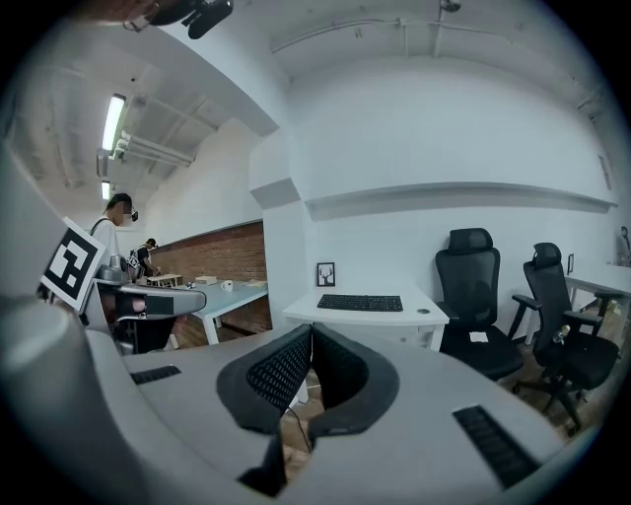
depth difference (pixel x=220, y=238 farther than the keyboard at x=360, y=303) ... 96 cm
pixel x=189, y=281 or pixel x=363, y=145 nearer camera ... pixel x=363, y=145
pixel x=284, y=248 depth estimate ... 112 cm
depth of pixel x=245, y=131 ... 133 cm
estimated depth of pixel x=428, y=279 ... 91 cm
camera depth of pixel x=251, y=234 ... 147 cm
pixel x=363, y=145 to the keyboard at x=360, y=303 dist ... 103 cm
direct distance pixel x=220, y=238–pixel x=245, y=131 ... 130 cm
